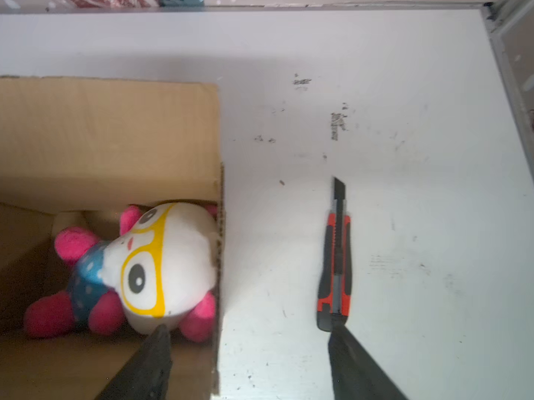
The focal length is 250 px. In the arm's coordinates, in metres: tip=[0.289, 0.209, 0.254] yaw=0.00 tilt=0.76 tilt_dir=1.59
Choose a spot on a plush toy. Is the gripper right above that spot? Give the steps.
Plush toy: pixel (142, 278)
Where the gripper would land: (252, 291)
Offset right in the image ~ -0.089 m
Offset up in the image ~ 0.018 m
Image right, in the arm's axes = (cos(yaw), sin(yaw)) = (cos(0.00), sin(0.00)) = (1.000, 0.000)
Image up, in the arm's axes = (-sin(yaw), cos(yaw)) = (0.000, 1.000)
Move = offset right * image right + offset up * image up = -0.089 * (1.000, 0.000) + 0.018 * (0.000, 1.000) = (-0.089, 0.018) m
New position = tip + move = (0.289, 0.209) + (-0.089, 0.018) = (0.200, 0.227) m
Length of the move = sqrt((-0.089)**2 + 0.018**2) = 0.091 m
Lined up (within 0.02 m)? 0.091 >= 0.02, so no
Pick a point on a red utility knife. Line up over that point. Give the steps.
Red utility knife: pixel (335, 282)
Where the gripper would land: (252, 291)
Offset right in the image ~ 0.108 m
Offset up in the image ~ 0.008 m
Image right, in the arm's axes = (cos(yaw), sin(yaw)) = (cos(0.00), sin(0.00)) = (1.000, 0.000)
Image up, in the arm's axes = (-sin(yaw), cos(yaw)) = (0.000, 1.000)
Move = offset right * image right + offset up * image up = 0.108 * (1.000, 0.000) + 0.008 * (0.000, 1.000) = (0.108, 0.008) m
New position = tip + move = (0.289, 0.209) + (0.108, 0.008) = (0.397, 0.217) m
Length of the move = sqrt(0.108**2 + 0.008**2) = 0.108 m
Lined up to begin with (within 0.02 m)? 0.108 >= 0.02, so no
